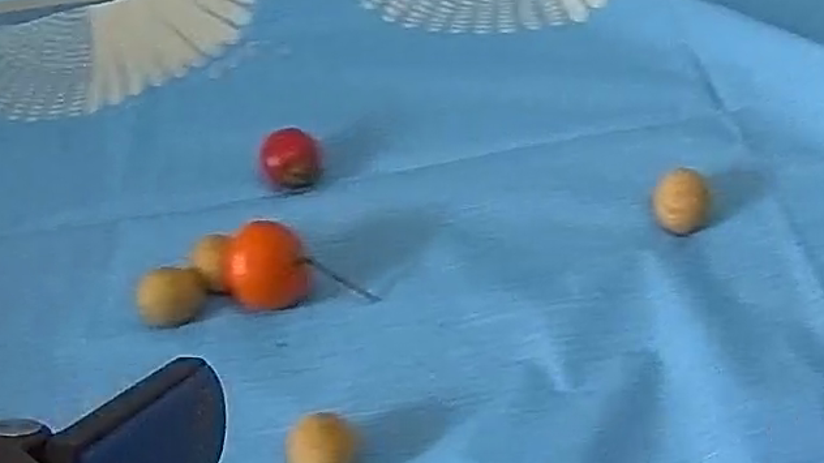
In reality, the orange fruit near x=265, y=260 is 4 cm wide.
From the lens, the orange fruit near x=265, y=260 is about 39 cm away.
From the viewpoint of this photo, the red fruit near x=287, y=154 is 46 cm away.
